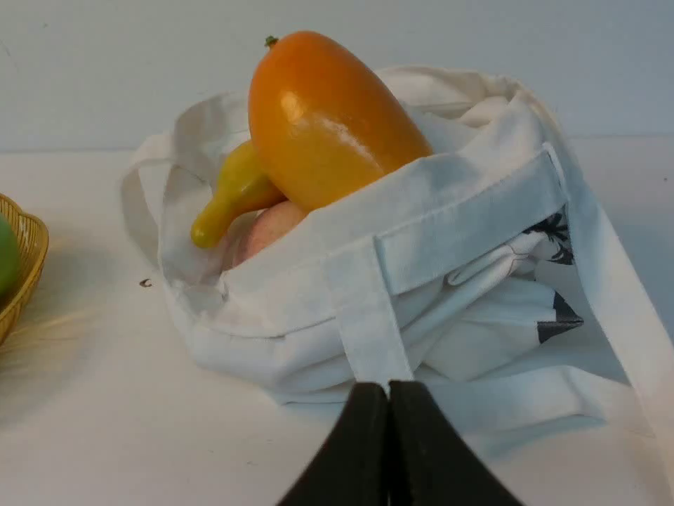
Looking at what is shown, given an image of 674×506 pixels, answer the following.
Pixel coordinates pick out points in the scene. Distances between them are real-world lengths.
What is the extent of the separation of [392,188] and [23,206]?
374 mm

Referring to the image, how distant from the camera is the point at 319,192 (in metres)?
0.274

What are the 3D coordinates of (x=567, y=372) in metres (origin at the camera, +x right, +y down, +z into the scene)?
(0.114, 0.059, 0.312)

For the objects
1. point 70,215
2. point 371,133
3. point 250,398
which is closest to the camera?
point 371,133

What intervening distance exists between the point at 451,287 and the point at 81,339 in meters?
0.223

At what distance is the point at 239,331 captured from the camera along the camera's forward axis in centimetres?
28.1

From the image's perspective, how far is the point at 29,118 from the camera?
0.590m

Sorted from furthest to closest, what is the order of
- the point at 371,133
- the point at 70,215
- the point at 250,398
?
the point at 70,215 > the point at 250,398 > the point at 371,133

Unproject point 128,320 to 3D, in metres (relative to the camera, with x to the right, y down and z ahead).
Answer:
(-0.125, 0.041, 0.387)

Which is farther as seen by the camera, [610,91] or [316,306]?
[610,91]

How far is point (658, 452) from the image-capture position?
0.300ft

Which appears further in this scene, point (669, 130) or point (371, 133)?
point (669, 130)

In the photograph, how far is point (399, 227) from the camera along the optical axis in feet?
0.835

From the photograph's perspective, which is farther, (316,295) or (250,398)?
(250,398)

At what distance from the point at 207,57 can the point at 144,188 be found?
0.823 feet

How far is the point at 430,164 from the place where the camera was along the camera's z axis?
0.845 feet

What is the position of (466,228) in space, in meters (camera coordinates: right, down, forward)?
(0.053, -0.010, 0.258)

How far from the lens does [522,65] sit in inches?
21.92

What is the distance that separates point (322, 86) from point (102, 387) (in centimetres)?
19.6

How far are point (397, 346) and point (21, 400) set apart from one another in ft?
0.671

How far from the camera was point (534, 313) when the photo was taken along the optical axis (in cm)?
29.1

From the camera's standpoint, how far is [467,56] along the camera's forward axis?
1.809ft

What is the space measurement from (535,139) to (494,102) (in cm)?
5.5
